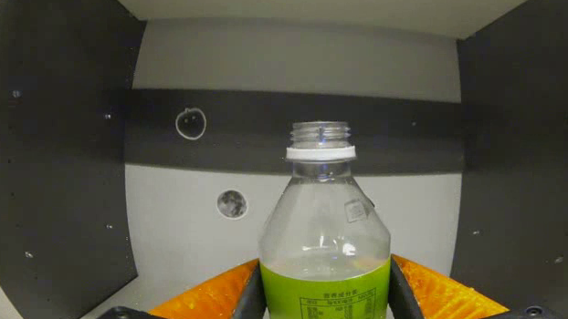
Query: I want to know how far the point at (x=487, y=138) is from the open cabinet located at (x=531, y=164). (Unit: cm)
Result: Around 8.7 cm, point to point.
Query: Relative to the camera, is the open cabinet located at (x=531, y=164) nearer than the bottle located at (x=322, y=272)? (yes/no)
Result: No.
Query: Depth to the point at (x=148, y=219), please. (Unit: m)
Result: Roughly 0.358 m.
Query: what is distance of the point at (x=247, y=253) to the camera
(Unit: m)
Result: It's 0.364 m away.
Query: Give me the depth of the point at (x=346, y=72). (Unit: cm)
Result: Around 34.3 cm.
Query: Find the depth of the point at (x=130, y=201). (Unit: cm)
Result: Estimated at 35.5 cm.
